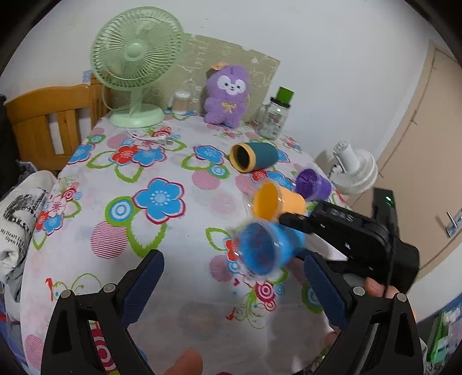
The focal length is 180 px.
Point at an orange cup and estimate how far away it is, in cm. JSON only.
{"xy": [274, 203], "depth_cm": 26.6}
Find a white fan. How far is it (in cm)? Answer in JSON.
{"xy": [355, 170], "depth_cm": 72.4}
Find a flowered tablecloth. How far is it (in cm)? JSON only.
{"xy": [179, 230], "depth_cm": 23.6}
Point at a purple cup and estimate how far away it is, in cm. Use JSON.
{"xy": [311, 184], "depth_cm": 35.3}
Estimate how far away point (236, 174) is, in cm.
36.8
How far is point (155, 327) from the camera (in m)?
0.139
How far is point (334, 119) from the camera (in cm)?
72.1
